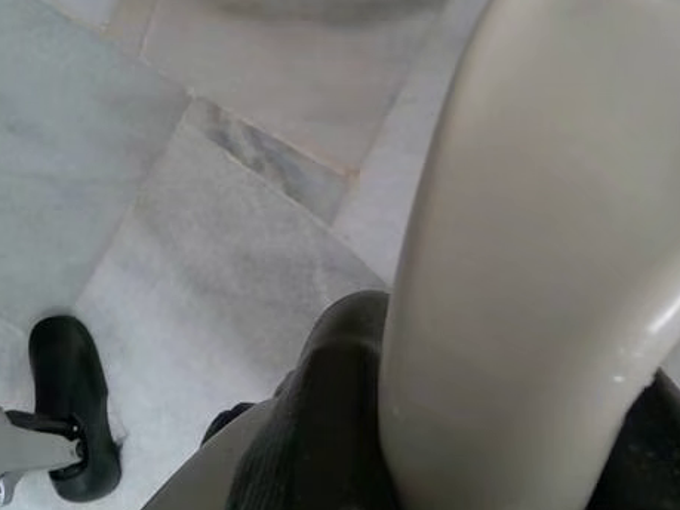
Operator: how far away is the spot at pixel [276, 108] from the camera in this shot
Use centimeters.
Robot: Roughly 63.3 cm from the viewpoint.
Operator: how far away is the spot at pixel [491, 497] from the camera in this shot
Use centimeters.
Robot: Roughly 5.7 cm from the viewpoint.
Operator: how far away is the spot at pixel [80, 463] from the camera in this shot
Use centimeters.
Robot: Roughly 58.7 cm from the viewpoint.
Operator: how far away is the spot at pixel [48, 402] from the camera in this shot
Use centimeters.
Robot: Roughly 59.6 cm from the viewpoint.
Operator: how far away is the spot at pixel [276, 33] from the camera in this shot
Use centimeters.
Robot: Roughly 63.1 cm from the viewpoint.
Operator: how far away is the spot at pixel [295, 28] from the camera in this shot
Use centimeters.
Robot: Roughly 63.0 cm from the viewpoint.
